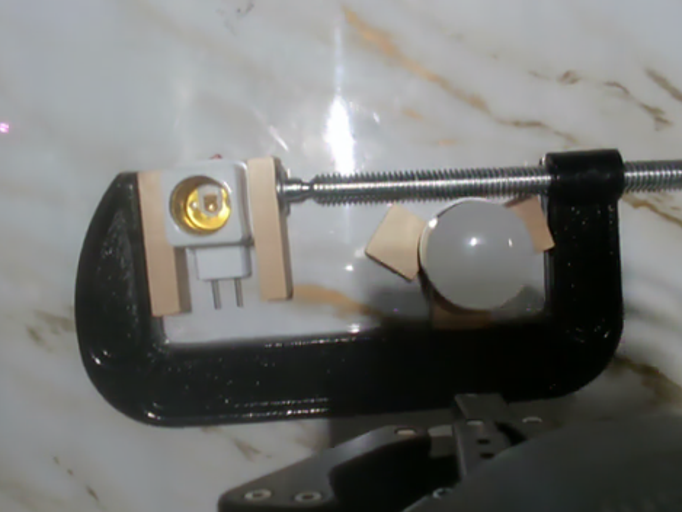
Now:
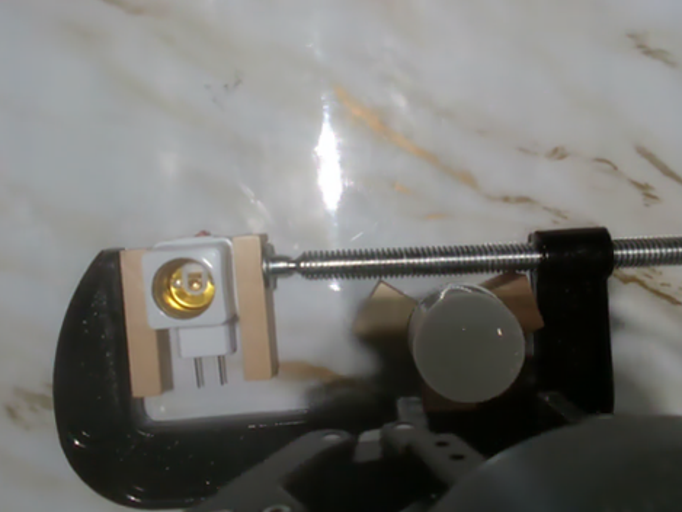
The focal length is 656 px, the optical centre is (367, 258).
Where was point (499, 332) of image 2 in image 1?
[510, 243]
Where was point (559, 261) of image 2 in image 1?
[570, 182]
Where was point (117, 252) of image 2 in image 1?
[134, 174]
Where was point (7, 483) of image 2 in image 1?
[32, 403]
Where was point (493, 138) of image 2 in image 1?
[504, 62]
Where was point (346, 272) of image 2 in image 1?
[359, 196]
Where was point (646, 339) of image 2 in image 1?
[656, 262]
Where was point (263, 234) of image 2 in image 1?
[277, 158]
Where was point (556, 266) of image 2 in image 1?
[567, 188]
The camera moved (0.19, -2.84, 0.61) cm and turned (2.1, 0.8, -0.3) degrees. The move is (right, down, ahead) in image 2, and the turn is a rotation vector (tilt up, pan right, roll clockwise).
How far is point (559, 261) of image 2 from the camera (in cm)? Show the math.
Same point in image 1: (570, 182)
Lens distortion: small
With the camera's turn undone = (570, 182) rotated by (-2.1, -0.8, 0.3) degrees = (560, 208)
Shift in y = 208 - 261 = -53 px
Pixels from centre = 208 - 258 = -50 px
Depth = (focal length * move down - pixels from centre * move ahead) / shift = (656 * (-2.84) - (-50) * 0.61) / (-53) = (-1863.04 - (-30.5)) / (-53) = -1832.54 / (-53) = 34.6 cm
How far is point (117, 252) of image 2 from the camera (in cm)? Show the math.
Same point in image 1: (134, 174)
Lens distortion: small
With the camera's turn undone = (134, 174) rotated by (-2.1, -0.8, 0.3) degrees = (125, 197)
Shift in y = 197 - 252 = -55 px
Pixels from centre = 197 - 258 = -61 px
Depth = (focal length * move down - pixels from centre * move ahead) / shift = (656 * (-2.84) - (-61) * 0.61) / (-55) = (-1863.04 - (-37.21)) / (-55) = -1825.83 / (-55) = 33.2 cm
